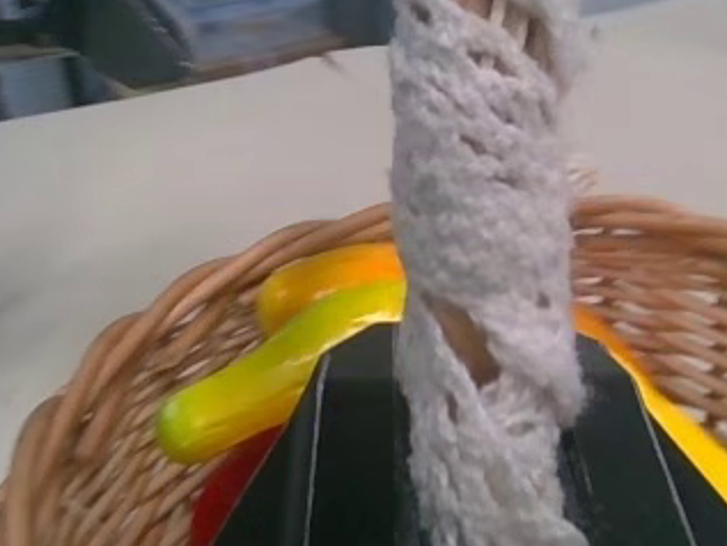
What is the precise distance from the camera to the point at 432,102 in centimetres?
6.3

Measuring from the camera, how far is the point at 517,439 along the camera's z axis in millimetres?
63

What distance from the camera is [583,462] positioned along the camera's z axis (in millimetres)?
65

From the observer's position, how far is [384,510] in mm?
61

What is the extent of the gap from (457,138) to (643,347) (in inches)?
8.58

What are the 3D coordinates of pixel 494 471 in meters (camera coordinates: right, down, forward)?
(0.009, 0.013, 0.061)

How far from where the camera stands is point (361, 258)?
23.2 centimetres

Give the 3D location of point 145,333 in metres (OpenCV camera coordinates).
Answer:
(-0.051, 0.014, 0.214)

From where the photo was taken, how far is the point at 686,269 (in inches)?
9.93

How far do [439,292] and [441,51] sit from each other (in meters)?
0.02

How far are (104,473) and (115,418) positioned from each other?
1.3cm

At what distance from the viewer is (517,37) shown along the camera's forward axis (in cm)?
6.4

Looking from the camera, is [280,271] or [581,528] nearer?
[581,528]

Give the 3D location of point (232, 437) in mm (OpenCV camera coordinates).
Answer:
(-27, 34, 190)

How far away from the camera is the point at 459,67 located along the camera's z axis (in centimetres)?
6.2

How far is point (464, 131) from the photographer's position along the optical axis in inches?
2.45

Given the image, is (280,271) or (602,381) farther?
(280,271)

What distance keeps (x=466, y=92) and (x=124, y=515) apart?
180 mm

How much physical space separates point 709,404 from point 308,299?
4.76 inches

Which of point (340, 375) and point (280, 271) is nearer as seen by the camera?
point (340, 375)
